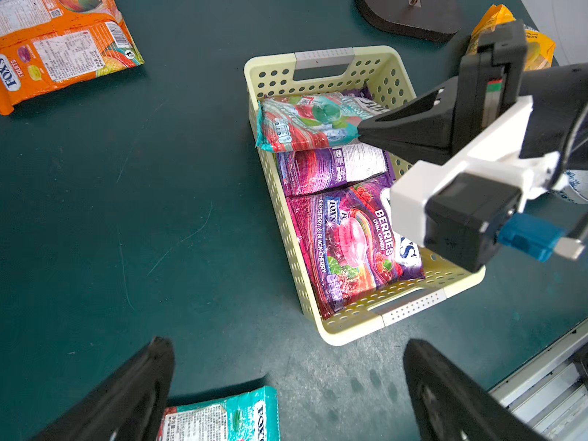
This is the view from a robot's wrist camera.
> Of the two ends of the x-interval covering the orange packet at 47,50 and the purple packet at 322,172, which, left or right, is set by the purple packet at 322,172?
Right
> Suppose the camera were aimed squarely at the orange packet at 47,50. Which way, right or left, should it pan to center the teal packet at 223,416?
Right
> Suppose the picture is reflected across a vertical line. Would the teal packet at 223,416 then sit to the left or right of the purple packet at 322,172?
Right
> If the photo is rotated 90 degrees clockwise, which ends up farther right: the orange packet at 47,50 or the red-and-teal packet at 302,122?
The orange packet
